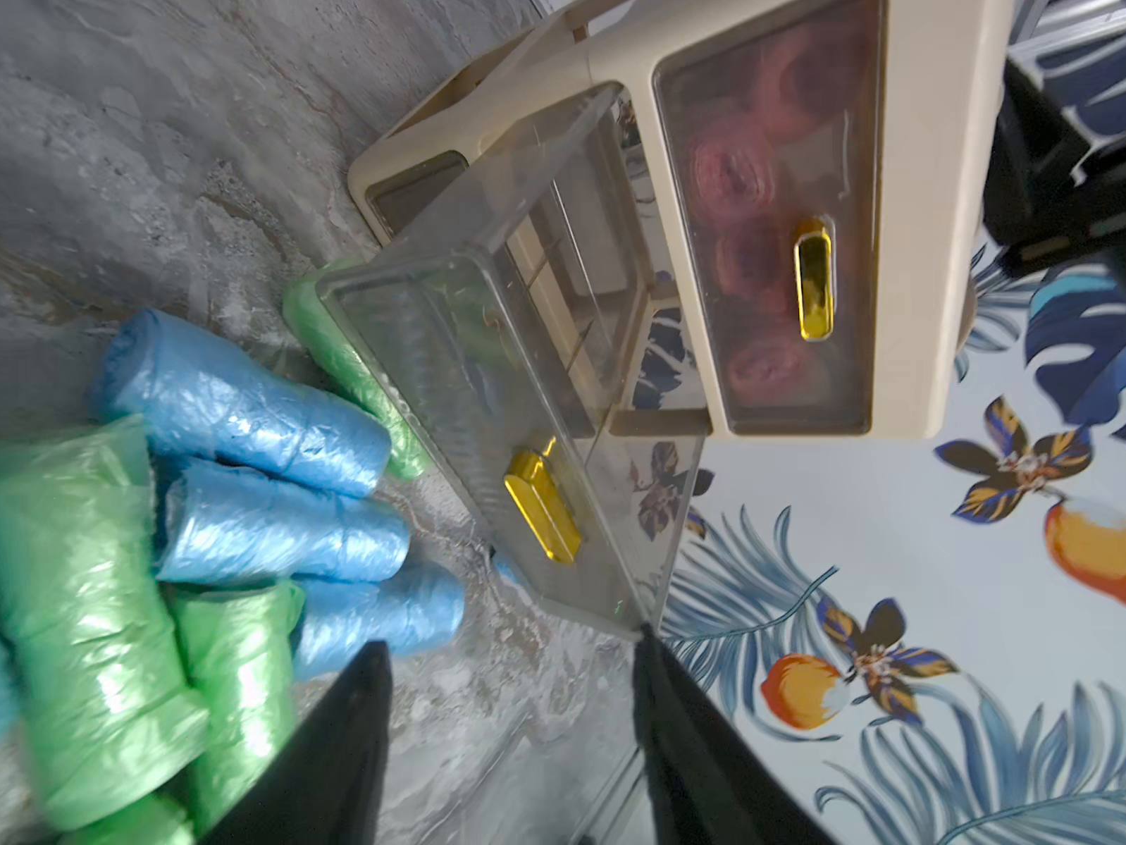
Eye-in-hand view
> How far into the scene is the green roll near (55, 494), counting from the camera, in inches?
4.9 inches
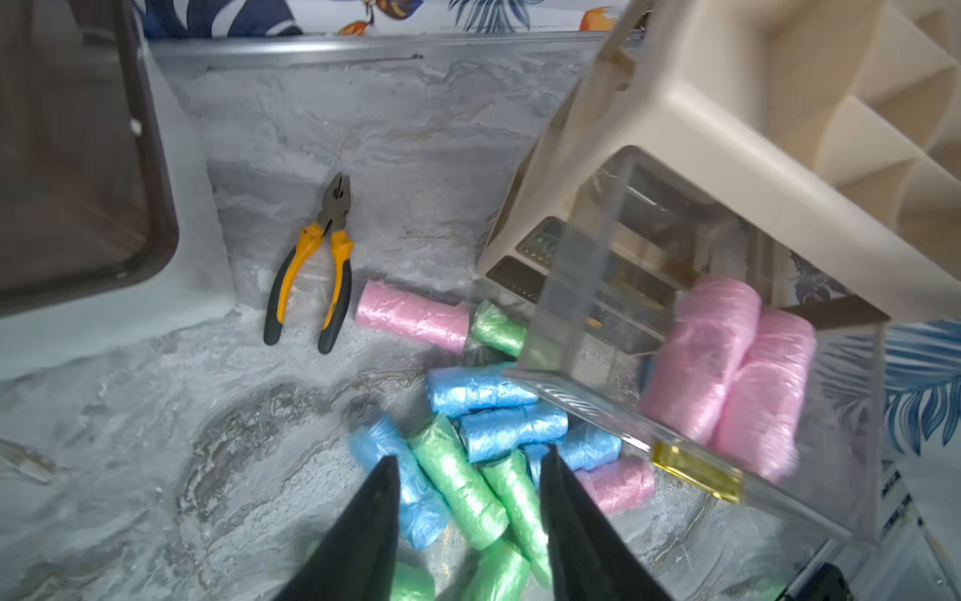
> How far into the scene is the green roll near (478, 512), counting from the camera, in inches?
10.9 inches
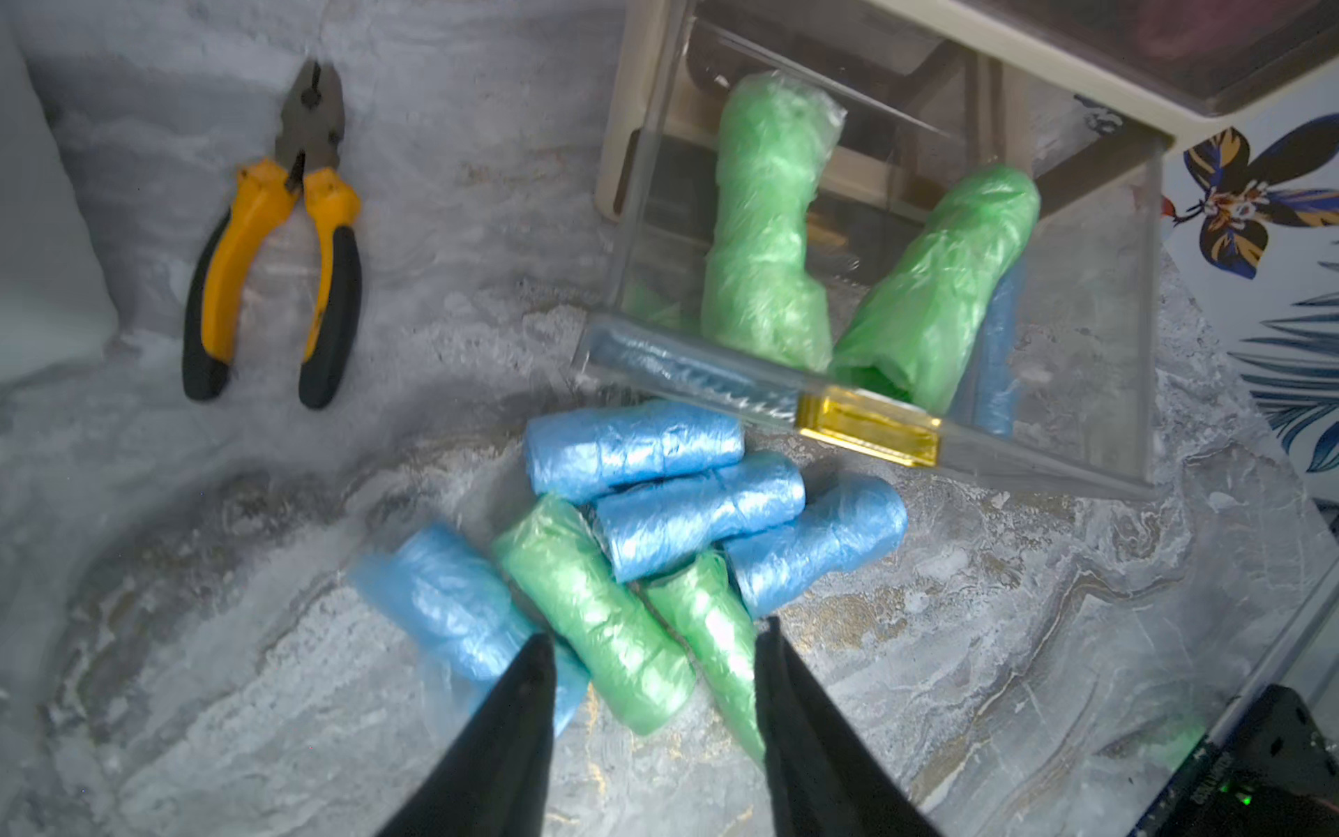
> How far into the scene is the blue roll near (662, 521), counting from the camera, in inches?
8.3 inches
